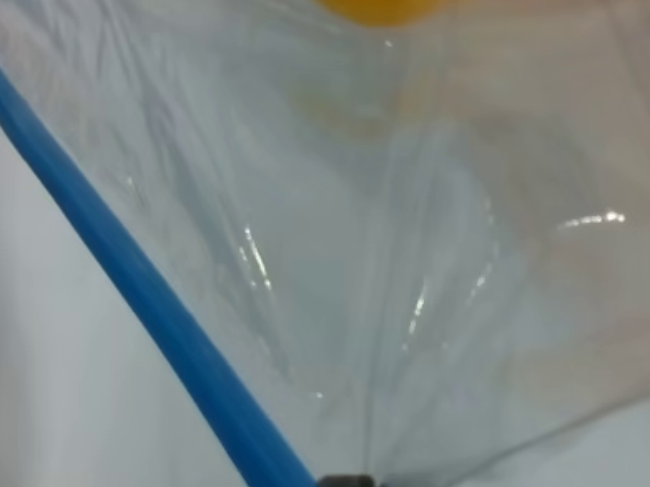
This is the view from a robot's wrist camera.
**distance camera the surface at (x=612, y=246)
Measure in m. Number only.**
0.24

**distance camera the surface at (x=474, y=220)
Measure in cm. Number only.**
27

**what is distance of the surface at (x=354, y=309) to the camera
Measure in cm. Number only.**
30

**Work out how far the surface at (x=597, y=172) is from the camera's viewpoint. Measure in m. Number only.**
0.24

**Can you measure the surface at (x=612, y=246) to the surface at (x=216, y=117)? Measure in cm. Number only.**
16

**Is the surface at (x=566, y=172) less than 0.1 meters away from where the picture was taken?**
No.

